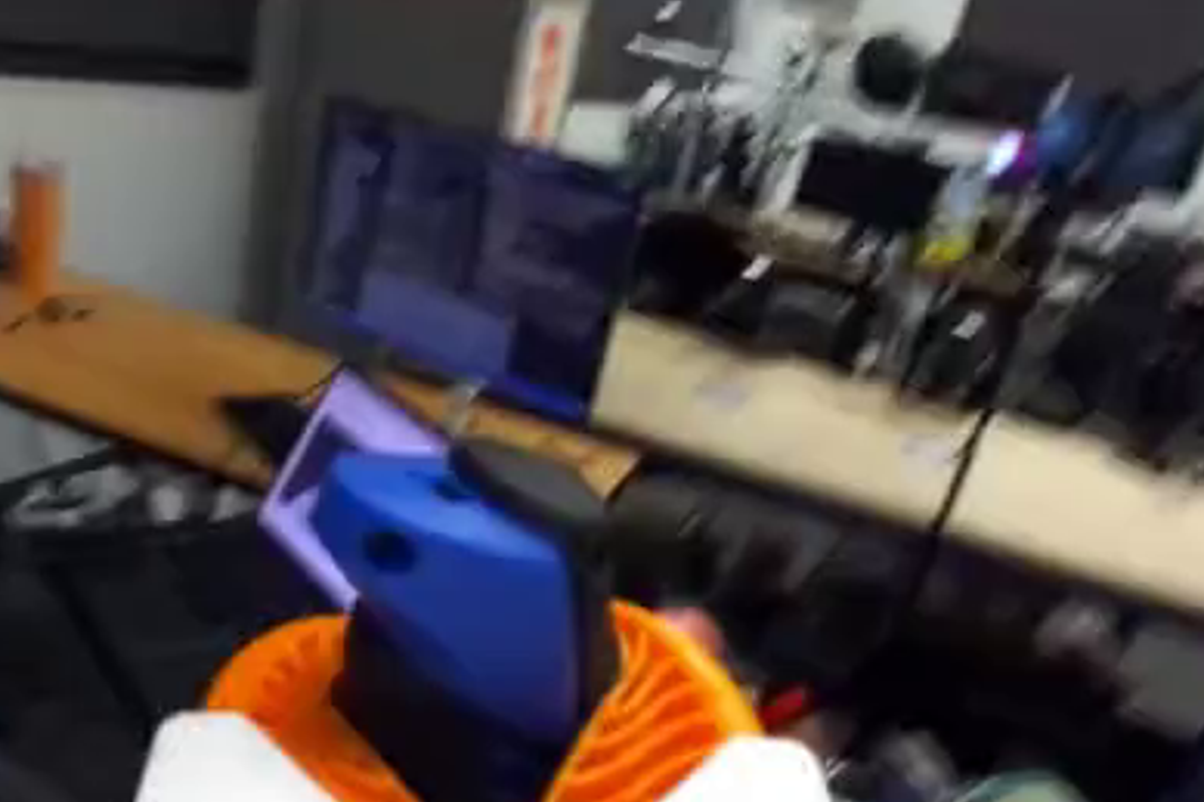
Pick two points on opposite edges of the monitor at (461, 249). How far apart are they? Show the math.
Physical span: about 34.9 cm
Opposite edges: (426, 366), (495, 141)
Span in pixels = sqrt((495 - 426)^2 + (366 - 141)^2) = 235 px
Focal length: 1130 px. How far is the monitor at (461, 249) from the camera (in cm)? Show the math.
Depth = focal length * physical span / span in pixels = 1130 * 34.9 / 235 = 167.8 cm
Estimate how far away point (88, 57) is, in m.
2.625
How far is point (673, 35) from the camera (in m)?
5.393
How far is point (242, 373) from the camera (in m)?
1.996
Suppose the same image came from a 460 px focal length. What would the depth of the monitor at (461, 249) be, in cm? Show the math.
Depth = focal length * physical span / span in pixels = 460 * 34.9 / 235 = 68.3 cm
